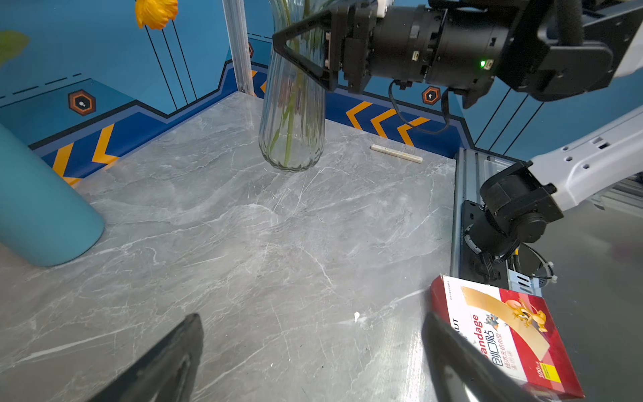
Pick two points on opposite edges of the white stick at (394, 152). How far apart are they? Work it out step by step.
Actual span ≈ 13.5 cm
Edges: (370, 146), (422, 160)
Apparent span = √((422 − 370)² + (160 − 146)²) = 54 px
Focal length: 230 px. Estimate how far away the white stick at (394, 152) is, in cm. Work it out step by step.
Depth = focal length × actual span ÷ apparent span = 230 × 13.5 ÷ 54 = 57.5 cm
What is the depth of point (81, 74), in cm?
43.9
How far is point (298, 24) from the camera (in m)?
0.21
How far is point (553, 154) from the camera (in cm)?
29.8
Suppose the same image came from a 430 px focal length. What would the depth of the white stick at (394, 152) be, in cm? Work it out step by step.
Depth = focal length × actual span ÷ apparent span = 430 × 13.5 ÷ 54 = 107.5 cm
